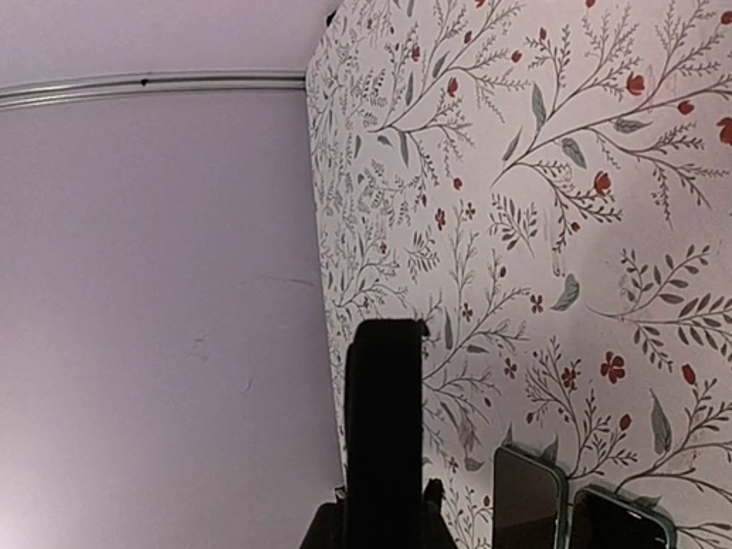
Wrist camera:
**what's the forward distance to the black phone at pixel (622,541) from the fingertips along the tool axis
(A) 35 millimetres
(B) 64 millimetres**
(B) 64 millimetres

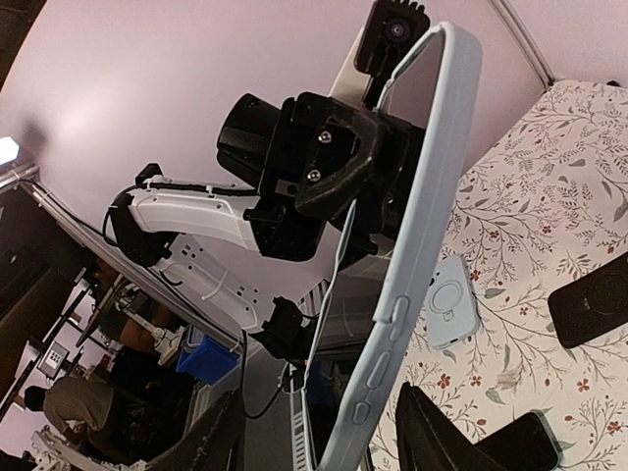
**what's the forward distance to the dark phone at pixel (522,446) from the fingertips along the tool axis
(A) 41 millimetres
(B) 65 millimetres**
(B) 65 millimetres

